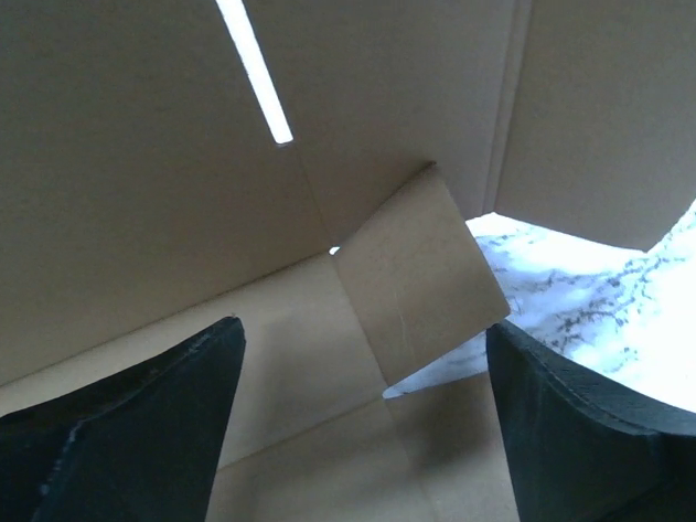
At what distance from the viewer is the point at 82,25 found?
0.293ft

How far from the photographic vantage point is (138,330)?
191mm

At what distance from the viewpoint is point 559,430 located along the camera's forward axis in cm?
8.1

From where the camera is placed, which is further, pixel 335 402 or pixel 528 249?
pixel 528 249

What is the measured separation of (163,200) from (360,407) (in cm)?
9.2

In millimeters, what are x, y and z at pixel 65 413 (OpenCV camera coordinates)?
(-45, 24, 79)

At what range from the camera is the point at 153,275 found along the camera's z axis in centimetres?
16.3

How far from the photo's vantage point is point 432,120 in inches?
5.39

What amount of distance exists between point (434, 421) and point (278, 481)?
0.055 meters

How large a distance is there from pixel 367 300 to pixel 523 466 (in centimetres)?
8.5

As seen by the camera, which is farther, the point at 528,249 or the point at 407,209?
the point at 528,249

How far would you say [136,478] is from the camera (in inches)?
3.33

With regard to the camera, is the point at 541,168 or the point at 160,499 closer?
the point at 160,499

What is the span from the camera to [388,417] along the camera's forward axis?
16.2 cm

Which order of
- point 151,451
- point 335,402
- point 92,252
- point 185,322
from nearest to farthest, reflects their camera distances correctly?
point 151,451 < point 92,252 < point 335,402 < point 185,322

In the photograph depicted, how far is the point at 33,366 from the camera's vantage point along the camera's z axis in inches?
7.39

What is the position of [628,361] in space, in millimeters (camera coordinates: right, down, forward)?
(99, 36, 161)

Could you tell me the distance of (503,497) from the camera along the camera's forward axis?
0.144m

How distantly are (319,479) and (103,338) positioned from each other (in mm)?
98

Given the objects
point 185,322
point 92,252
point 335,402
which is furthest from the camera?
point 185,322

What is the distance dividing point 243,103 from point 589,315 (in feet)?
0.461

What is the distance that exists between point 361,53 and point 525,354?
0.079 m

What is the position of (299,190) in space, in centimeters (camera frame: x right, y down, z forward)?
(-1.5, -2.2, 15.0)
